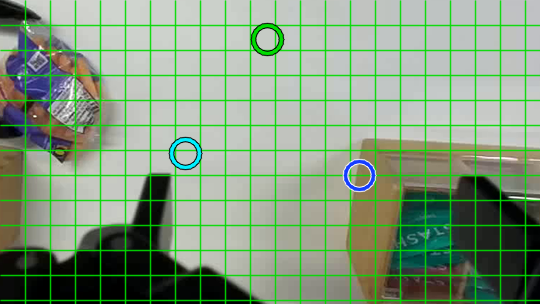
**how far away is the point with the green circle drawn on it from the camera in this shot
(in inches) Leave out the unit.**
18.3

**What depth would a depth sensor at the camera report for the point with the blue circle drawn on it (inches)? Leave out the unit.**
19.9

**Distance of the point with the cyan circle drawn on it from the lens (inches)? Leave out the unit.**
19.3

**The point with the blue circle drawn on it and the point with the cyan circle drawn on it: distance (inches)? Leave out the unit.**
6.5

